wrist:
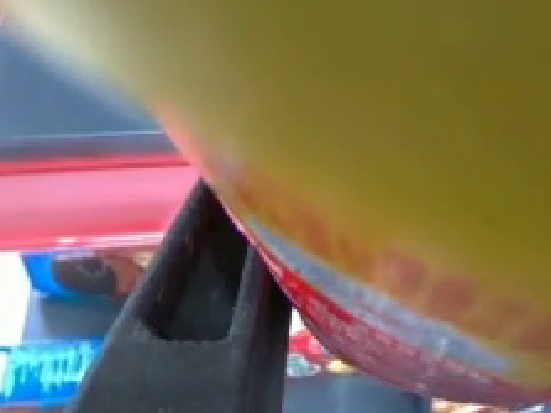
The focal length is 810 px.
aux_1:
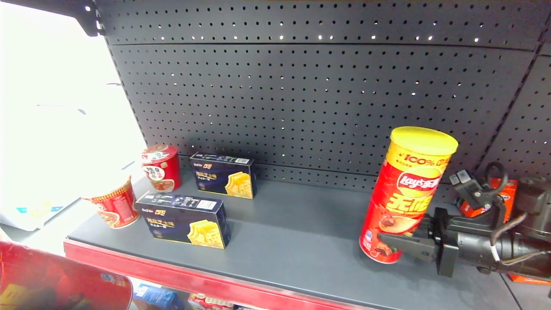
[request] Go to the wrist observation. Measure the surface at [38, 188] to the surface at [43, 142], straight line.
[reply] Around 19 mm
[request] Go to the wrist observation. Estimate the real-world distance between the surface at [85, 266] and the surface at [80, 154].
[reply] Around 380 mm
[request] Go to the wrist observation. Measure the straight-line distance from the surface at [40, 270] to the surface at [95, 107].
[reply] Around 404 mm
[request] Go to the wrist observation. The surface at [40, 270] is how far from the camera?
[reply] Around 720 mm
